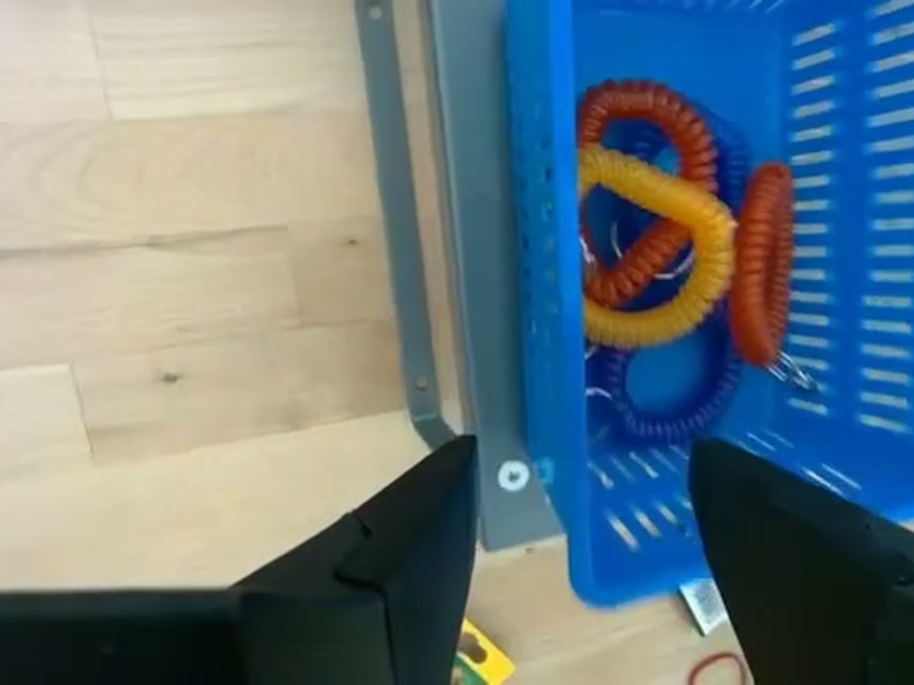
Input: Which side edge of the image, right or left, would the yellow coil located at (663, 193) reach first if pushed sideways along the shortest route out?
Output: right
Input: Which side, left or right, should the arm veer to deliberately nudge the orange coil located at (642, 101)?
Output: right
